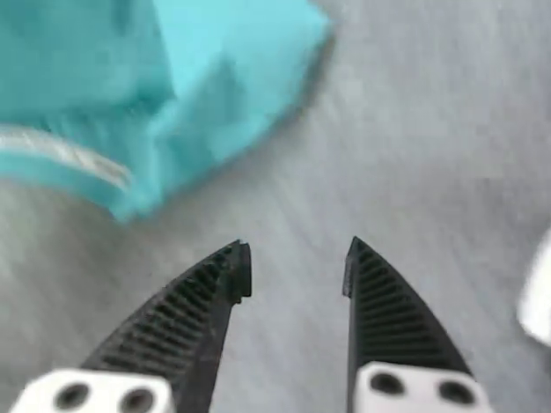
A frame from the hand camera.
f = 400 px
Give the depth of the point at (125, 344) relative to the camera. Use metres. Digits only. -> 0.088
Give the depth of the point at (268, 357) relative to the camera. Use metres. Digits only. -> 0.215
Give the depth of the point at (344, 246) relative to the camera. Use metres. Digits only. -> 0.204
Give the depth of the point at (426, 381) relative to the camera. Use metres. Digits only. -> 0.077
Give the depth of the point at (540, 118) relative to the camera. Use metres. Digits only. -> 0.191
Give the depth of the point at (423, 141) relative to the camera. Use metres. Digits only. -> 0.194
